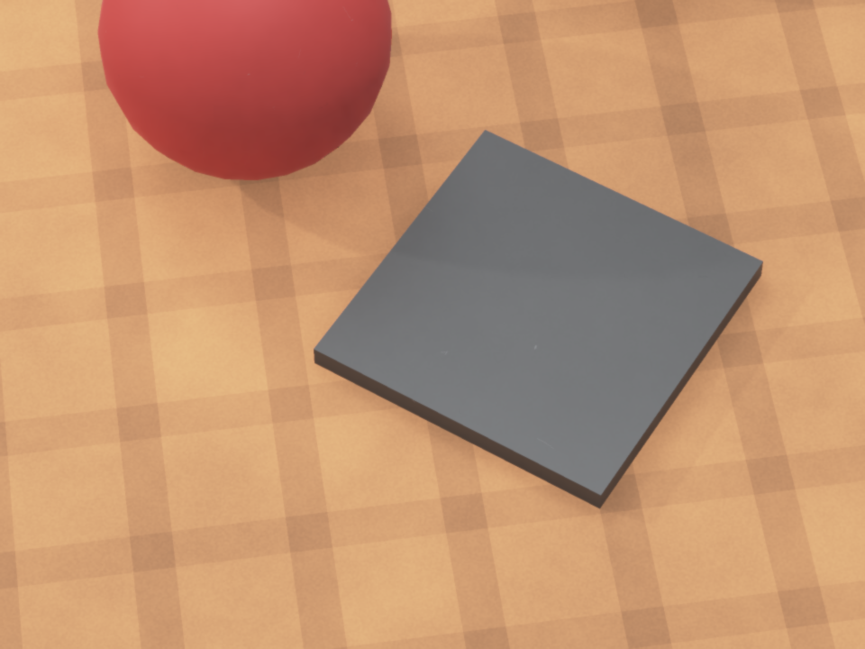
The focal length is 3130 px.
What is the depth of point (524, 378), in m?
0.774
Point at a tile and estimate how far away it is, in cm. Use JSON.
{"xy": [540, 316], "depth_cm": 78.5}
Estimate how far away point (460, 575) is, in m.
0.748
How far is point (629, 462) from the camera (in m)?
0.765
